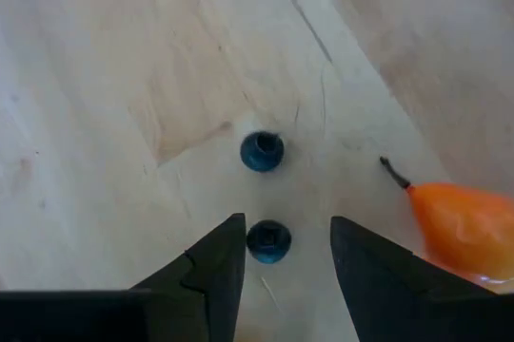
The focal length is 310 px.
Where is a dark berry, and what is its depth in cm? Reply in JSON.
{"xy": [267, 239], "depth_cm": 10.7}
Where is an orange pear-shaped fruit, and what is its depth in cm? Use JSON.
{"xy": [482, 233], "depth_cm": 8.2}
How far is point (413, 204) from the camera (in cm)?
9.8
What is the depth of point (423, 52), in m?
0.11
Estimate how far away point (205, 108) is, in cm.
12.0
